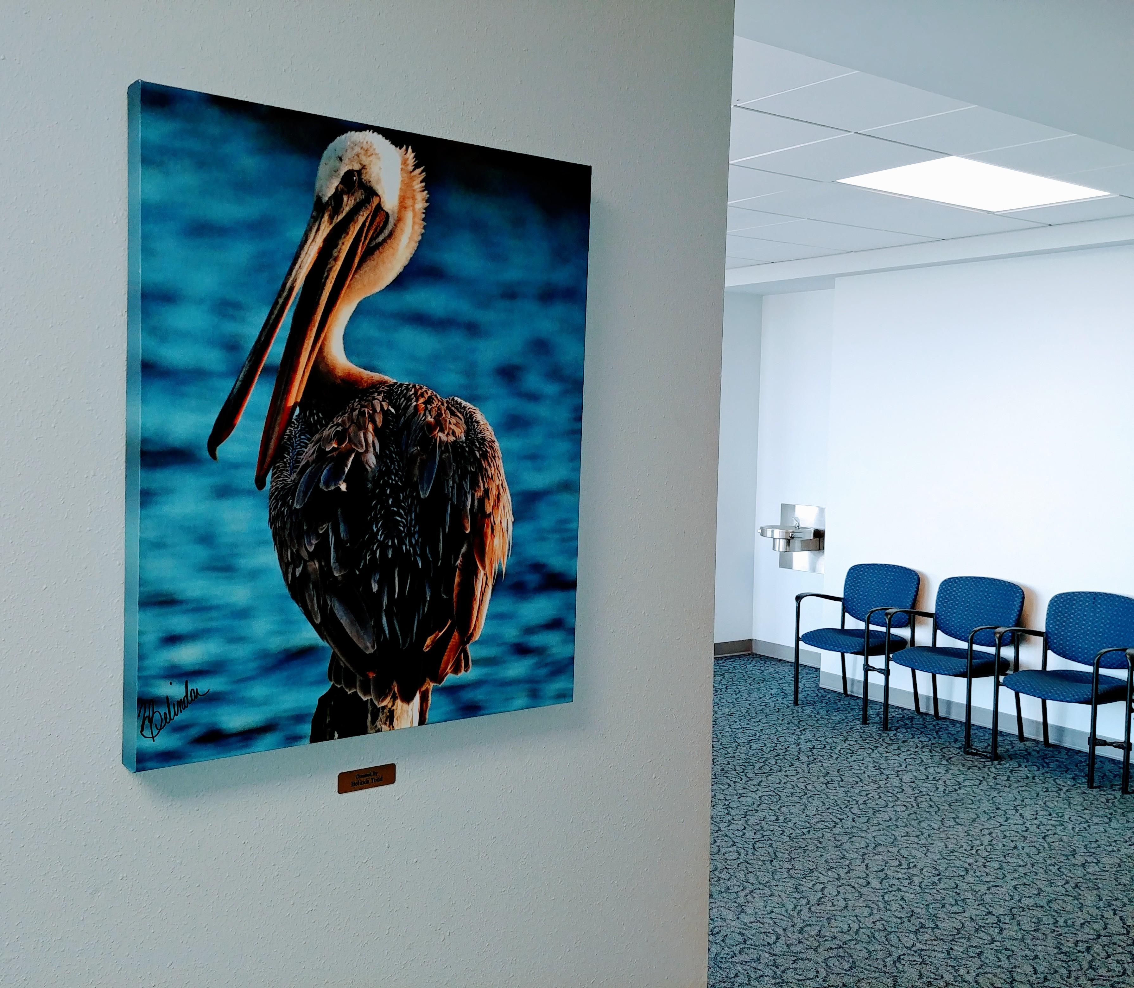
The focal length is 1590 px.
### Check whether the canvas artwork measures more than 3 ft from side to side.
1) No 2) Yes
1

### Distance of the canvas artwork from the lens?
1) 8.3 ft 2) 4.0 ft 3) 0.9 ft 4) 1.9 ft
1

